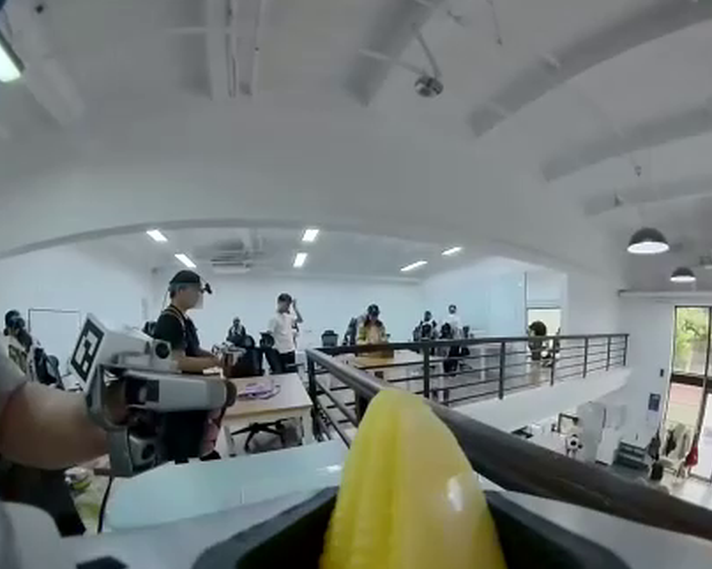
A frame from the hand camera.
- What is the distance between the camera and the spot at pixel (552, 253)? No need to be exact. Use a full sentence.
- The spot at pixel (552, 253) has a depth from the camera of 12 feet.
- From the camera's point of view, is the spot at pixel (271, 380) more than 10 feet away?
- No
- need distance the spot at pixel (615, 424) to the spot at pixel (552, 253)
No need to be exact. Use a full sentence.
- The distance of the spot at pixel (615, 424) from the spot at pixel (552, 253) is about 18 feet.
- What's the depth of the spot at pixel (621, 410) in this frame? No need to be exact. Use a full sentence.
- As far as I can tell, the spot at pixel (621, 410) is 14 feet from the camera.
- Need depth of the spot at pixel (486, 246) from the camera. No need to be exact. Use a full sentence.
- The spot at pixel (486, 246) sits 11 feet from the camera.
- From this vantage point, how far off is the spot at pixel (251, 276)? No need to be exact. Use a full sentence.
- The spot at pixel (251, 276) appears at a camera distance of 23 feet.
